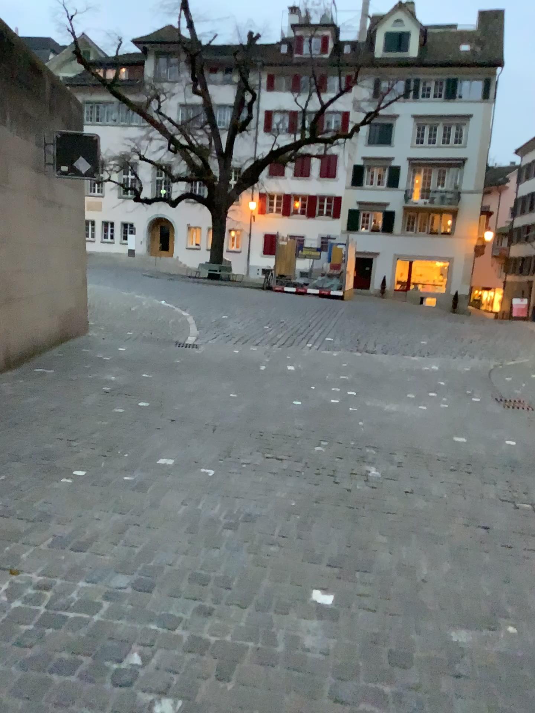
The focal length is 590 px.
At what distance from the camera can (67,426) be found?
14.5 feet

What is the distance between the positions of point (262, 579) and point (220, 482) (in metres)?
1.16

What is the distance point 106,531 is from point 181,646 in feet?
2.98

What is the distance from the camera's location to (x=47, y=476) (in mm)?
3445

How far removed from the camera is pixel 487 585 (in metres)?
2.72

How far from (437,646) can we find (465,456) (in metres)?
2.68

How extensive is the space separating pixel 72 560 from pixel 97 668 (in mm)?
701

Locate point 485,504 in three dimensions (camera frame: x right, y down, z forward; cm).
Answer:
(139, 99, 375)

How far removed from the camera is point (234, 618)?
7.37 feet

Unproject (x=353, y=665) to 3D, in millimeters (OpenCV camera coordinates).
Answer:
(305, 1106, 2051)

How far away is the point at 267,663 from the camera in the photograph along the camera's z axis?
2.02 meters

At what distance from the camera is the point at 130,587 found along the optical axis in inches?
92.9

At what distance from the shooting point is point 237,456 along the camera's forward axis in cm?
416

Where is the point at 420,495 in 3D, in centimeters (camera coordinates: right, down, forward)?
(99, 94, 377)

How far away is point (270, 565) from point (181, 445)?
5.66 feet

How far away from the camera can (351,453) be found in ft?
14.8

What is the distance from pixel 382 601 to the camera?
8.12 feet
